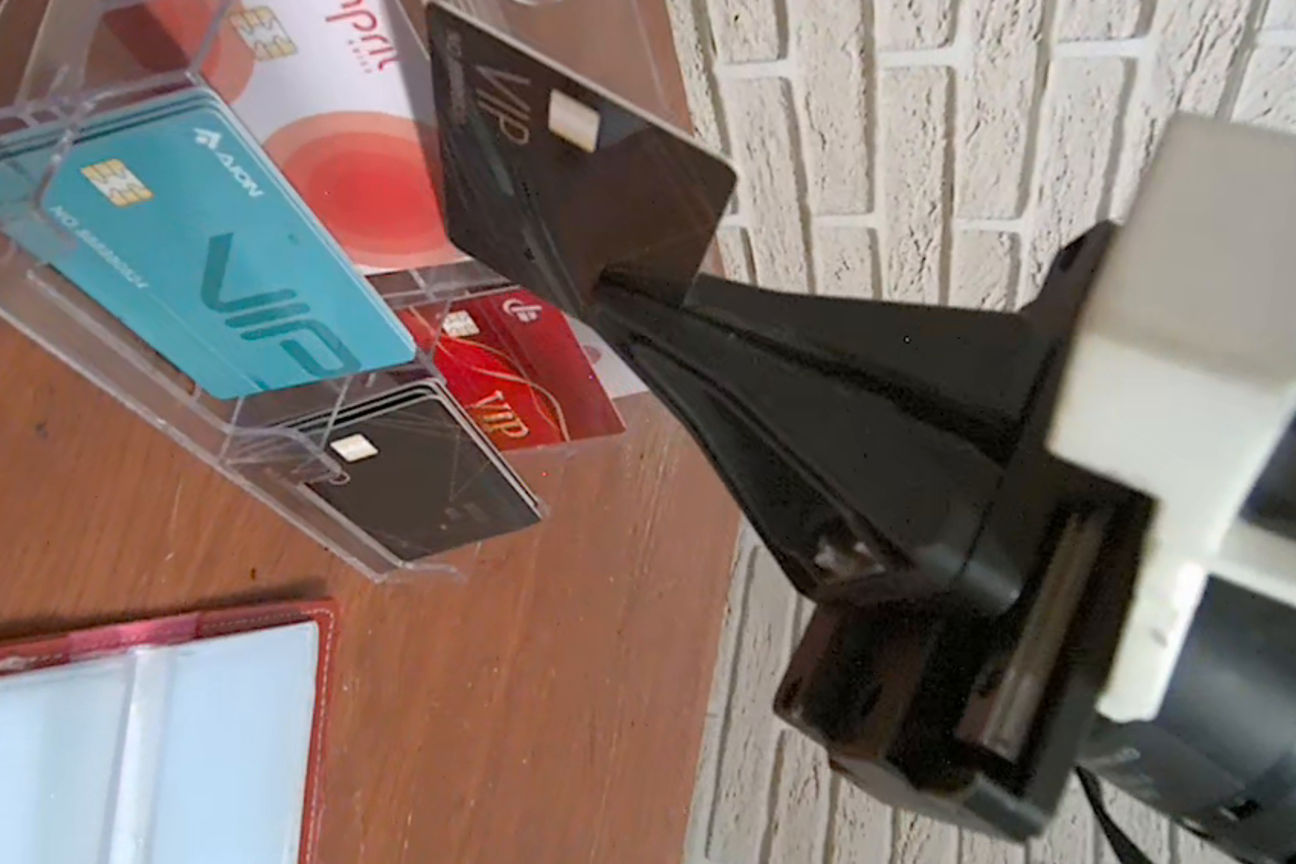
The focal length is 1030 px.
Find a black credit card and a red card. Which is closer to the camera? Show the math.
Black credit card: at (576, 186), depth: about 18.5 cm
Red card: at (504, 345), depth: about 27.7 cm
Compare the depths: 18.5 < 27.7
Answer: black credit card
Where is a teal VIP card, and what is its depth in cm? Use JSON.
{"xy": [168, 219], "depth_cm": 19.5}
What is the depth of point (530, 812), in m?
0.483
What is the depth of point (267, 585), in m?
0.285
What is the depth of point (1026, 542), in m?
0.167
